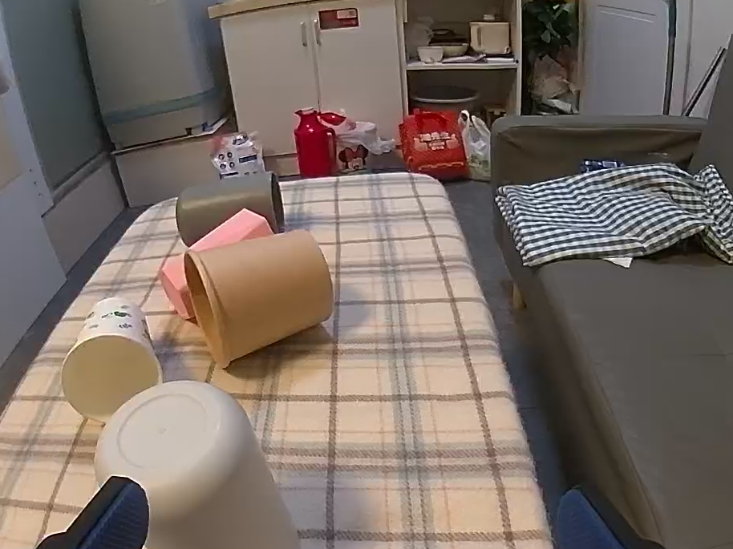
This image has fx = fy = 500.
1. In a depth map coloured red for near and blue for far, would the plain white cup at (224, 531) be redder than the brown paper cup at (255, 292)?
yes
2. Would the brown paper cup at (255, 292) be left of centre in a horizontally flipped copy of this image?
no
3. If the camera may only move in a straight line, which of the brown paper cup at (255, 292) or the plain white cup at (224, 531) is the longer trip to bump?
the brown paper cup
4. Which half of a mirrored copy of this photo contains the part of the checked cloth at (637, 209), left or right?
left
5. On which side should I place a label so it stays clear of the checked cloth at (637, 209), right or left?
left
